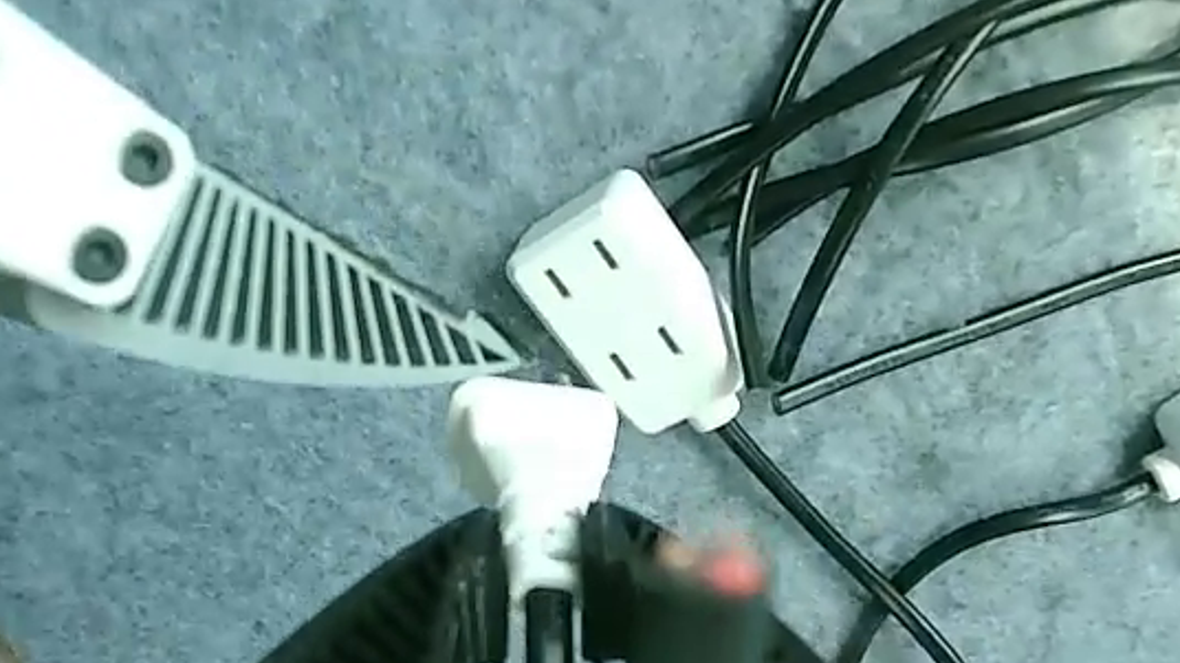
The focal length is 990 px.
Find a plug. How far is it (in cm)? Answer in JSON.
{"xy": [606, 269], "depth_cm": 19.1}
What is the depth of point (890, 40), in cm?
20.8
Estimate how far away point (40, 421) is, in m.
0.21
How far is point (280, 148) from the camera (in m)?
0.20
